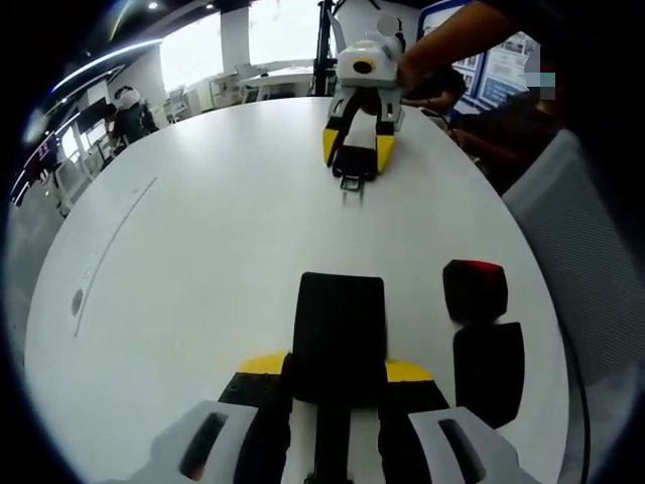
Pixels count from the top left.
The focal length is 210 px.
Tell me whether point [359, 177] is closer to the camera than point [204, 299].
nope
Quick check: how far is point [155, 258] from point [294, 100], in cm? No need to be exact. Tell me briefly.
The straight-line distance between point [155, 258] and point [294, 100] is 56 cm.
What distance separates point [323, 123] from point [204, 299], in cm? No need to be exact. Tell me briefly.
Point [204, 299] lies at a distance from point [323, 123] of about 36 cm.
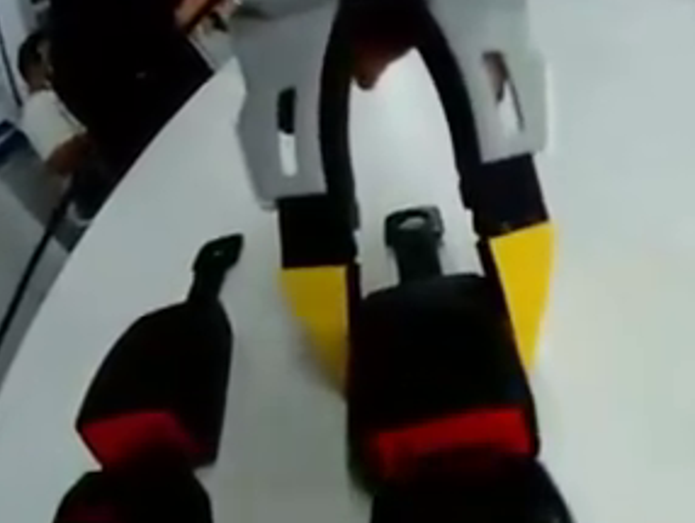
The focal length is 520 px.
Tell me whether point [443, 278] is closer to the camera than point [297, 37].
nope
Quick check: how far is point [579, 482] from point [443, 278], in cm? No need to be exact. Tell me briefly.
The straight-line distance between point [579, 482] and point [443, 278] is 8 cm.
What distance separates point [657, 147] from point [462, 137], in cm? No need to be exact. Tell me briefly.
Point [462, 137] lies at a distance from point [657, 147] of about 21 cm.
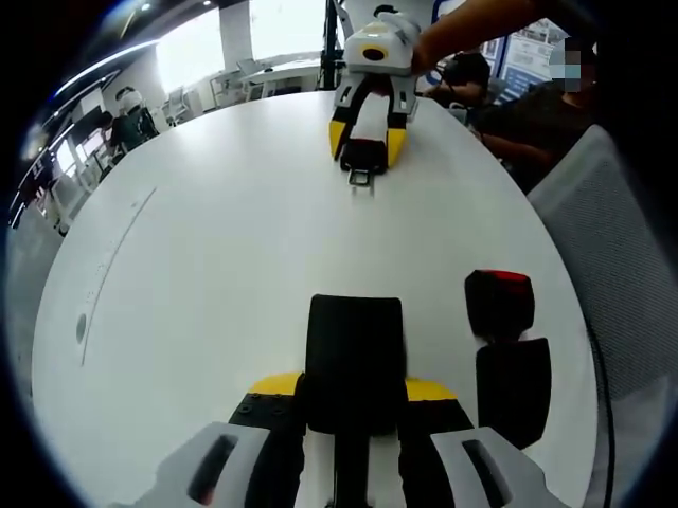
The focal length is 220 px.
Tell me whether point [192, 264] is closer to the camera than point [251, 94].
yep
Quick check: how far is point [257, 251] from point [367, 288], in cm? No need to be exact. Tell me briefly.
The straight-line distance between point [257, 251] and point [367, 288] is 9 cm.
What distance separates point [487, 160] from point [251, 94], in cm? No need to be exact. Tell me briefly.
Point [251, 94] lies at a distance from point [487, 160] of about 222 cm.
